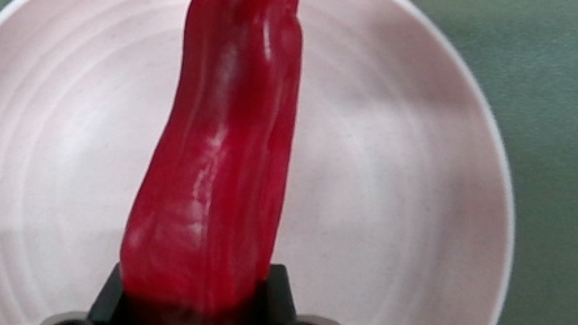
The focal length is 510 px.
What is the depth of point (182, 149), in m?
0.119
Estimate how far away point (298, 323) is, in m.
0.123
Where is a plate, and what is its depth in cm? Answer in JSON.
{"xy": [48, 118], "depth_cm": 18.0}
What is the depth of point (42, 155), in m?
0.182
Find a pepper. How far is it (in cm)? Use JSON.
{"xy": [198, 238], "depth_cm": 11.7}
